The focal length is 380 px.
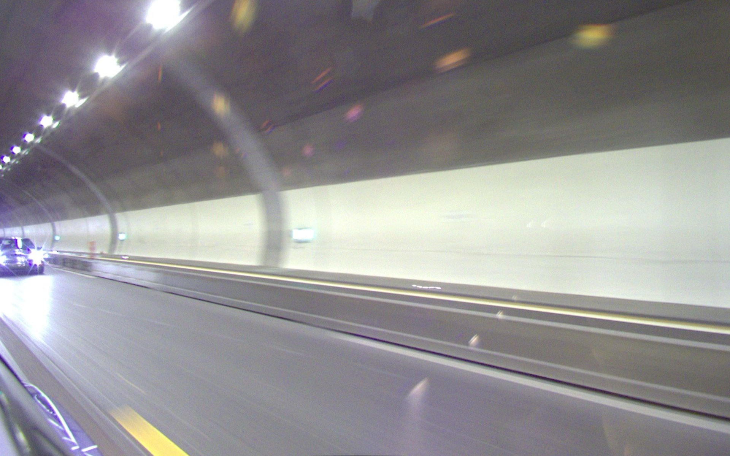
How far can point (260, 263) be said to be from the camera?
15802 mm

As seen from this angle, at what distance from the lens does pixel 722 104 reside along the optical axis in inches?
257

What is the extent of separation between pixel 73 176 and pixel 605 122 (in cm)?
3311

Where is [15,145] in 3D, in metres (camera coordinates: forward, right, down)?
(26.42, -23.95, -5.52)

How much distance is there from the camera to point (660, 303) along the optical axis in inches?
271

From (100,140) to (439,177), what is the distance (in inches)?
775

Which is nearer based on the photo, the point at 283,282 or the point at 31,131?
the point at 283,282

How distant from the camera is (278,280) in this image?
1126 centimetres

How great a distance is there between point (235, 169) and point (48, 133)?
46.5 feet

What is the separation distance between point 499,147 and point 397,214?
3582 millimetres

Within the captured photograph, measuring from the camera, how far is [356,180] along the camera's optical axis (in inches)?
483

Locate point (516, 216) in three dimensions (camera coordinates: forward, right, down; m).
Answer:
(9.21, 3.81, -0.25)

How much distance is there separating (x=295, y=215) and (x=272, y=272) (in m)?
2.68

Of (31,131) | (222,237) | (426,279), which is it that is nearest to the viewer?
(426,279)

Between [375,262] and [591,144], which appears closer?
[591,144]

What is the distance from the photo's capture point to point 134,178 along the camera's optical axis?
22.6m

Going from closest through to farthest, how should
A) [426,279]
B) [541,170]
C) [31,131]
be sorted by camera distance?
[541,170], [426,279], [31,131]

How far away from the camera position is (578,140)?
804 centimetres

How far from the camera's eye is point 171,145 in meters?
17.7

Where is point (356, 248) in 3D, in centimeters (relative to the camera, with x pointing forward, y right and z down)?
(1256, -10, 70)

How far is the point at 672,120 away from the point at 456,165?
4411 mm

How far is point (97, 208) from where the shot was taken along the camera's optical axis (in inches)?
1185

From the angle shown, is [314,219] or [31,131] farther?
[31,131]
